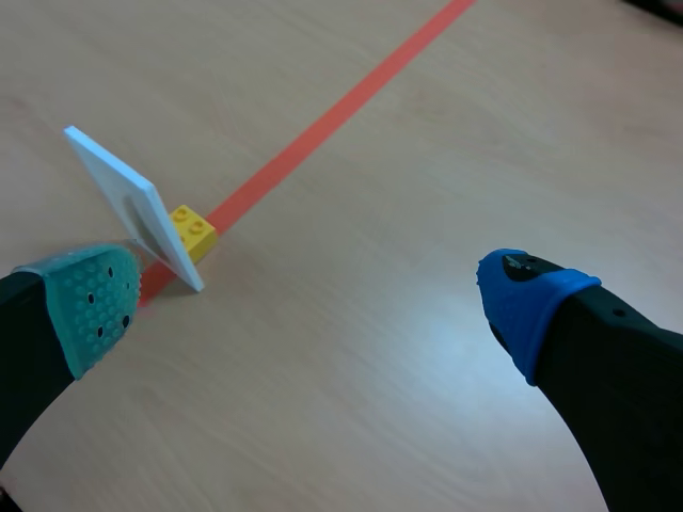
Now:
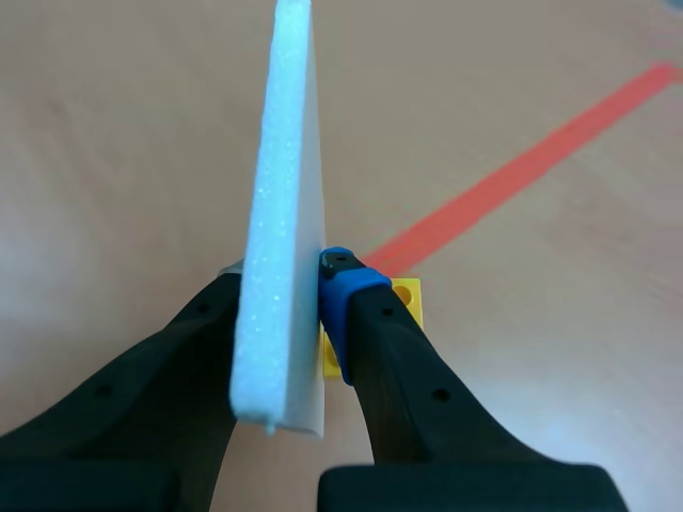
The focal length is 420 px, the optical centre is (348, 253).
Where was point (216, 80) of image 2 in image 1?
[138, 53]
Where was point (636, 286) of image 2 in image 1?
[463, 141]
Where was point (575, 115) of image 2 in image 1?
[417, 32]
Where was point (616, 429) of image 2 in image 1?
[451, 225]
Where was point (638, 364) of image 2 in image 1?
[464, 187]
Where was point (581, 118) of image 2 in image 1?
[421, 34]
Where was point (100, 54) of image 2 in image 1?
[38, 48]
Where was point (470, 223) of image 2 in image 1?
[346, 121]
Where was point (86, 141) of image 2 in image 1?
[53, 116]
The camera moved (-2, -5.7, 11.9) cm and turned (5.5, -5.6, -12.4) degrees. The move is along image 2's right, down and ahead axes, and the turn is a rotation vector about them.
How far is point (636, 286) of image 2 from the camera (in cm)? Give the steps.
In image 1: (463, 141)
Lens distortion: small
Without the rotation = (463, 141) rotated by (-5.5, 5.6, 12.4) degrees = (523, 212)
Shift in x = 523 - 636 = -113 px
Pixels from centre = 523 - 348 = 175 px
Depth = (focal length × move right - pixels from centre × move ahead) / shift = (420 × (-2) - 175 × 11.9) / (-113) = (-840 - 2082.5) / (-113) = -2922.5 / (-113) = 25.9 cm
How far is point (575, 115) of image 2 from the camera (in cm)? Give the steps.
In image 1: (417, 32)
Lens distortion: small
Without the rotation = (417, 32) rotated by (-5.5, 5.6, 12.4) degrees = (497, 100)
Shift in x = 497 - 575 = -78 px
Pixels from centre = 497 - 348 = 149 px
Depth = (focal length × move right - pixels from centre × move ahead) / shift = (420 × (-2) - 149 × 11.9) / (-78) = (-840 - 1773.1) / (-78) = -2613.1 / (-78) = 33.5 cm
